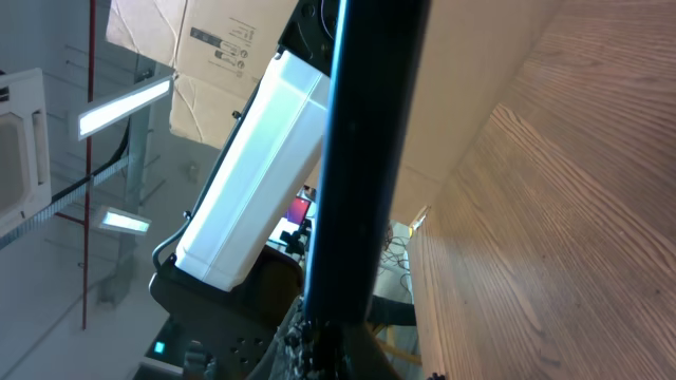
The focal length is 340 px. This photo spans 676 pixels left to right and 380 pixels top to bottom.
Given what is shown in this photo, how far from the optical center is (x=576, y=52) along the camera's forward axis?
531 mm

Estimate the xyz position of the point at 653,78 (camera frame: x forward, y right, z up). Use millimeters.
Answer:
(385, 361, 125)

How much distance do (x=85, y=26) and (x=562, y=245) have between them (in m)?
3.867

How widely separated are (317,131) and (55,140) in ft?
13.053

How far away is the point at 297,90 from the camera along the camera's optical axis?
19.8 centimetres

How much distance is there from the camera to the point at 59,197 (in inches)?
127.31

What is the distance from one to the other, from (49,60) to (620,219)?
12.486ft

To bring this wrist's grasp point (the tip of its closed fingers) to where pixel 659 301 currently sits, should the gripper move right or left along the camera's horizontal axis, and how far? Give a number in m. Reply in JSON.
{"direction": "right", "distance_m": 0.281}

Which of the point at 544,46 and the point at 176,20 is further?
the point at 176,20

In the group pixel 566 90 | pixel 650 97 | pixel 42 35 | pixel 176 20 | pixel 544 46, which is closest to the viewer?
pixel 650 97

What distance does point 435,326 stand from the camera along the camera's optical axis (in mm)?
606

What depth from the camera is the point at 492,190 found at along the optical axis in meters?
0.600

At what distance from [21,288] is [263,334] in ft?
15.286

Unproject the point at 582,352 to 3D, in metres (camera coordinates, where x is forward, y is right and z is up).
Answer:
(0.339, 0.248, -0.164)

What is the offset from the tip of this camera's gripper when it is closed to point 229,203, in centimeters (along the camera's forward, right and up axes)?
(14.0, -7.2, 2.5)

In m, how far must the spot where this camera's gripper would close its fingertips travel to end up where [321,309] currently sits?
0.022

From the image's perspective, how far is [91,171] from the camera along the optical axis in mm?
3566

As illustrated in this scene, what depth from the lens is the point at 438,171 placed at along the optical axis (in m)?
0.815

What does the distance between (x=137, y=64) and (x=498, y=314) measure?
3.906 metres

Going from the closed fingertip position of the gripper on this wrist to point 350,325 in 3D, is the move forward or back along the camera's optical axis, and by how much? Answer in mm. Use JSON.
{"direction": "back", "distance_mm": 23}

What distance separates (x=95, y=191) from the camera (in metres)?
3.729

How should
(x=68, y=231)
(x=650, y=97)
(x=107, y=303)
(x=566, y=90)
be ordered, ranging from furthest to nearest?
(x=107, y=303) → (x=68, y=231) → (x=566, y=90) → (x=650, y=97)

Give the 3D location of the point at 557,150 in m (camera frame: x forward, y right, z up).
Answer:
(0.486, 0.317, 0.054)

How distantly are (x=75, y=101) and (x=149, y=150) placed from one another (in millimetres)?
1074

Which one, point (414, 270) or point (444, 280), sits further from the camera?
point (414, 270)

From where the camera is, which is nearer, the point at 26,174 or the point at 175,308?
the point at 175,308

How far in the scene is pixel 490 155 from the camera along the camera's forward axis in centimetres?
65.2
